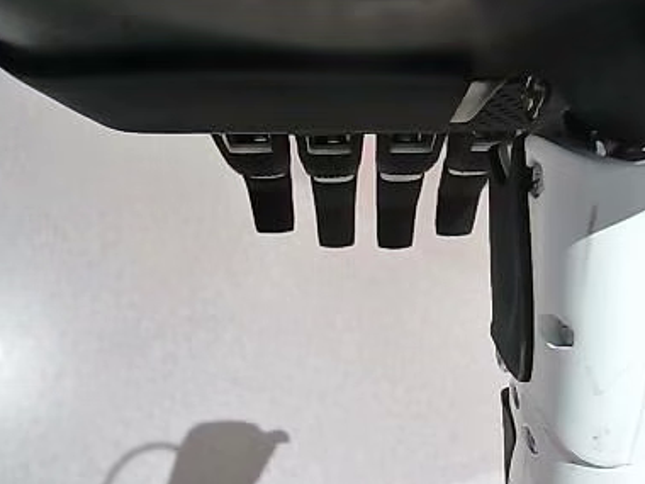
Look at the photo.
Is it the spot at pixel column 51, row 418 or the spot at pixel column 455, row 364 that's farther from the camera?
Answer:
The spot at pixel column 455, row 364.
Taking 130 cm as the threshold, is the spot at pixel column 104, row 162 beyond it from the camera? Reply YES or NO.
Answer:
NO.
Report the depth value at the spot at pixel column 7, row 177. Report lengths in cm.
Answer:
75.3 cm.
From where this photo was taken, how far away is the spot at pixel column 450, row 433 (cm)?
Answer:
70.3 cm.
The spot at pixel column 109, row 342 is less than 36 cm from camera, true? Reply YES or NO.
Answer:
NO.
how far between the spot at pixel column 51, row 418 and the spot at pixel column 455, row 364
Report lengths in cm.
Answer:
50.3 cm.
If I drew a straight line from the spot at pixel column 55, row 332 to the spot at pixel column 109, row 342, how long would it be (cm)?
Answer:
6.0 cm.
